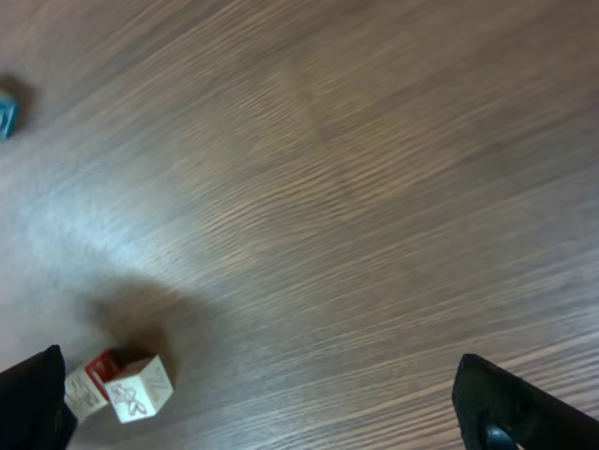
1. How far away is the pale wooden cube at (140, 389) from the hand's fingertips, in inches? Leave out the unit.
8.1
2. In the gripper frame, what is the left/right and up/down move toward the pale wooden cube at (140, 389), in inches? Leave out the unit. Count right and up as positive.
-3.2, -5.5
